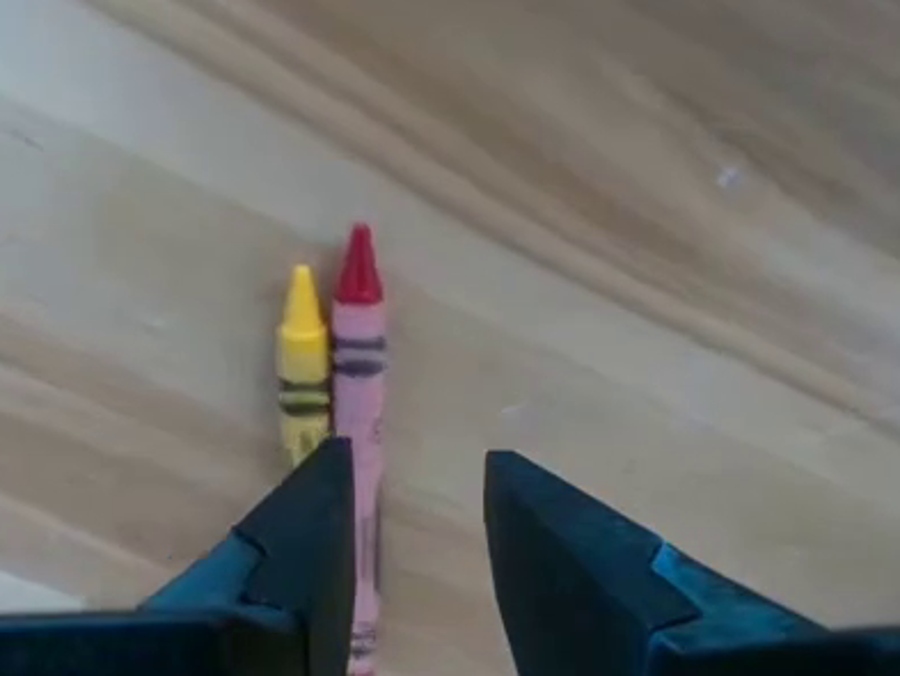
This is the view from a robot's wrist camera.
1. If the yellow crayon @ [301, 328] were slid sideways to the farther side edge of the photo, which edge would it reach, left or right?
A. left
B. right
B
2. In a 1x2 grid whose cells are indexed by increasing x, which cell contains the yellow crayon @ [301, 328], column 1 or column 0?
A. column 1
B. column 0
B
